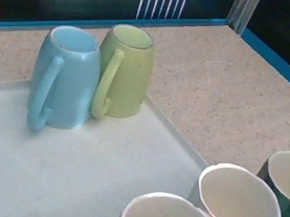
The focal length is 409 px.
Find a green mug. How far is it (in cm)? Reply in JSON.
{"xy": [124, 71], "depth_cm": 51.3}
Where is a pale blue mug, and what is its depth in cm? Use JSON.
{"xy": [63, 78], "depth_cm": 46.0}
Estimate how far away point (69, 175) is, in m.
0.463
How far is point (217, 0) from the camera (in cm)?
91.2
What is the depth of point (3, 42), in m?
0.596
